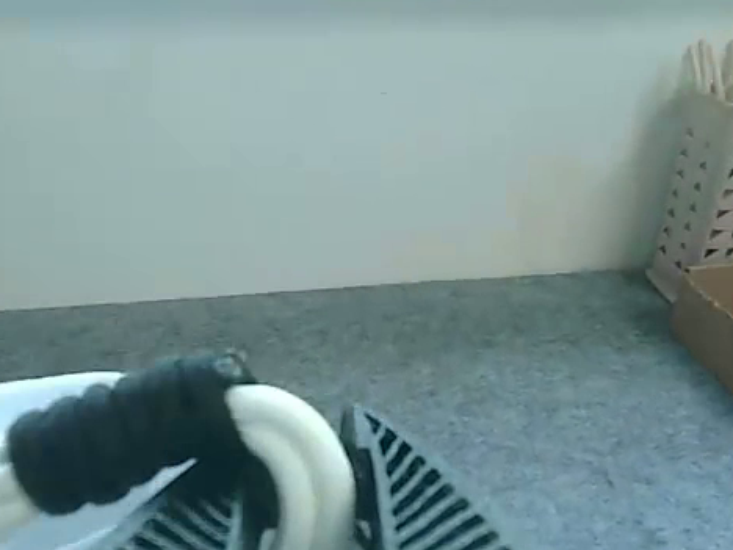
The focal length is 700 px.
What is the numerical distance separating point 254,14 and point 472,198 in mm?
223

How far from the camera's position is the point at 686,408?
449mm

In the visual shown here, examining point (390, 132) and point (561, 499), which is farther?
point (390, 132)

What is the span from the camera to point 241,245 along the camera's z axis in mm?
556

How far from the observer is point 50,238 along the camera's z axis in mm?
520

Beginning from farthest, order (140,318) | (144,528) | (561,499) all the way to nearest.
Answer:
(140,318) > (561,499) > (144,528)

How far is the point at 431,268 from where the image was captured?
608mm

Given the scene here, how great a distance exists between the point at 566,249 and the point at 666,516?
30.2 cm

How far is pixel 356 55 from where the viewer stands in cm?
50.6

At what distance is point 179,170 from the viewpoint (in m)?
0.518

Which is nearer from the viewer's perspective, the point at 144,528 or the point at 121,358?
the point at 144,528

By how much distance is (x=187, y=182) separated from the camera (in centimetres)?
52.3

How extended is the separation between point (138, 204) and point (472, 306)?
0.861 ft

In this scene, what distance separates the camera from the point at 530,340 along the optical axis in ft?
1.673

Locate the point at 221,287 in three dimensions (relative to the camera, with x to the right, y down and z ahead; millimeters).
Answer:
(-116, 10, 566)

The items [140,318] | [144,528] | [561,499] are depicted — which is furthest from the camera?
[140,318]

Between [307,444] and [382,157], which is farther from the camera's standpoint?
[382,157]

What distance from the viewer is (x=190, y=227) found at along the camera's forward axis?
0.541 m

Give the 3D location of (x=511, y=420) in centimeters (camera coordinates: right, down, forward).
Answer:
(9.0, 9.0, 43.5)

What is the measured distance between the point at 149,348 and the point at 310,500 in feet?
1.346

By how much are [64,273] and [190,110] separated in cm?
15.7

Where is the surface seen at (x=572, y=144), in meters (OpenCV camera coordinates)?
(0.169, -0.106, 0.581)

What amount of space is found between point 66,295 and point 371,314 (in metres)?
0.233
